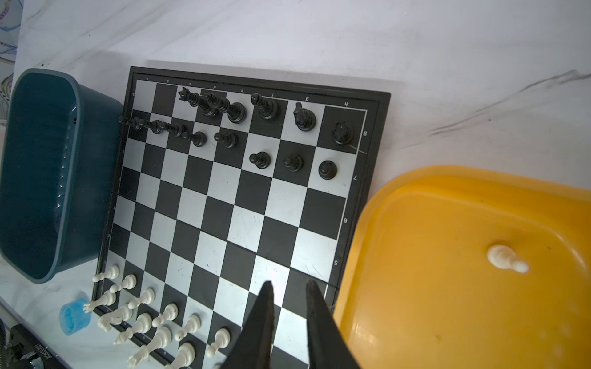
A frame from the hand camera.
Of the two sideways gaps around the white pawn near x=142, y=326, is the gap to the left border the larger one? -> no
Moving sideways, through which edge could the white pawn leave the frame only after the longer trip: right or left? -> right
